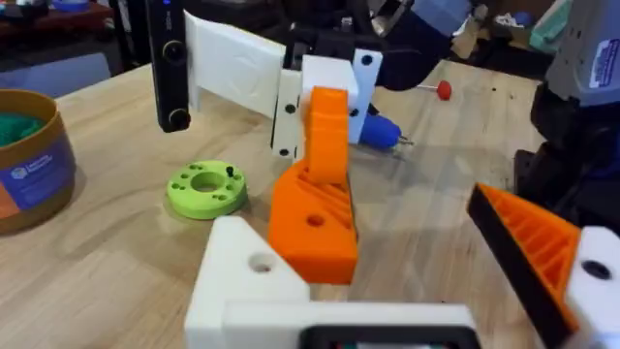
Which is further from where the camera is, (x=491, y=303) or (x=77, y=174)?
(x=77, y=174)

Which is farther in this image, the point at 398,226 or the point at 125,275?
the point at 398,226

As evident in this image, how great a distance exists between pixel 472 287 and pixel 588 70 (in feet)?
0.752

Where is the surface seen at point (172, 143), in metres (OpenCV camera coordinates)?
(-0.191, -0.048, 0.501)

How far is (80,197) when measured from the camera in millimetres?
401

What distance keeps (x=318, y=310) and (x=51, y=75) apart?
1573mm

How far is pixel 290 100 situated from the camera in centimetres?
25.2

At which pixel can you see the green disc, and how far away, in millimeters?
(206, 189), 426 millimeters

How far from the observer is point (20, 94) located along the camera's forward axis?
15.12 inches

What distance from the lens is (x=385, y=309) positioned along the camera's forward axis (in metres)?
0.103

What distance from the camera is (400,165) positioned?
507 mm

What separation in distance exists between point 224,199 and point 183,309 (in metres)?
0.127

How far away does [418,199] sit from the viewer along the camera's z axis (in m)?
0.448

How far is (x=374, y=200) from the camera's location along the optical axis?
1.448 ft

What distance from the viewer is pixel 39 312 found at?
0.291 m

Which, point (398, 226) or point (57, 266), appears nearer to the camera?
point (57, 266)

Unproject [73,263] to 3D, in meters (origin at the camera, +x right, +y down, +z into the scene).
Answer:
(-0.220, 0.080, 0.331)

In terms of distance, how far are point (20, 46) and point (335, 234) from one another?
10.293ft
